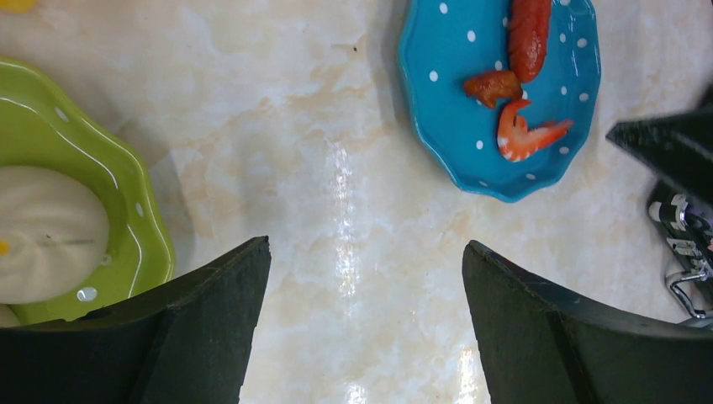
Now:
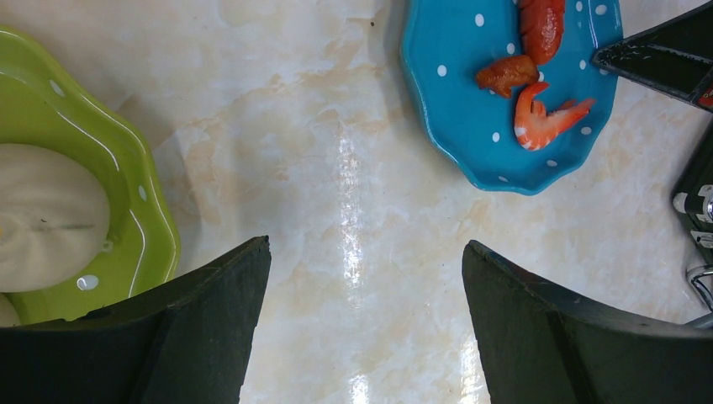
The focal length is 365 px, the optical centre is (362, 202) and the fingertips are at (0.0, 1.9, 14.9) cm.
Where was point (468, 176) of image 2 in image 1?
[453, 177]
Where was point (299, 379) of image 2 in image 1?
[289, 386]
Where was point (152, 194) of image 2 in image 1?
[148, 210]
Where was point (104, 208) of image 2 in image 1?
[104, 224]
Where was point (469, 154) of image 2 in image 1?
[454, 157]
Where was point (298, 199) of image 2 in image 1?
[286, 213]
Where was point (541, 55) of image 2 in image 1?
[525, 74]
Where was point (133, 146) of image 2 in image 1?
[130, 165]
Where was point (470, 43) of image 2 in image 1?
[461, 54]
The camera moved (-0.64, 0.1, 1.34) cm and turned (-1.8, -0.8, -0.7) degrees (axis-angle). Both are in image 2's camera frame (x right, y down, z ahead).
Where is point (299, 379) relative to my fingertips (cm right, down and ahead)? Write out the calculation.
In image 1: (289, 386)
Lens distortion: small
Without the rotation = (289, 386) rotated by (1.8, 0.8, 0.7) degrees = (293, 371)
Parallax in y = 371 − 379 = -8 px, too small to triangulate
Estimated depth ≈ 23.3 cm
Right of the camera = (x − centre x) × depth / focal length = (299 − 362) × 23.3 / 365 = -4.0 cm
Down from the camera = (y − centre y) × depth / focal length = (379 − 202) × 23.3 / 365 = 11.3 cm
From the fingertips = (right, down, depth) − fingertips = (-4.0, 11.3, 23.3) − (0.0, 1.9, 14.9) = (-4.0, 9.4, 8.4) cm
Would the fingertips close on that exact spot? no
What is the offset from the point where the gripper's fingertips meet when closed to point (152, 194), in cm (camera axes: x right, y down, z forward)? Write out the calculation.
In image 1: (148, 210)
Lens distortion: small
Without the rotation = (148, 210) rotated by (1.8, 0.8, 0.7) degrees = (155, 196)
Parallax in x = 155 − 152 = 3 px, too small to triangulate
Estimated depth ≈ 16.3 cm
Right of the camera = (x − centre x) × depth / focal length = (152 − 362) × 16.3 / 365 = -9.4 cm
Down from the camera = (y − centre y) × depth / focal length = (194 − 202) × 16.3 / 365 = -0.4 cm
From the fingertips = (right, down, depth) − fingertips = (-9.4, -0.4, 16.3) − (0.0, 1.9, 14.9) = (-9.4, -2.3, 1.4) cm
Would the fingertips close on that exact spot? no
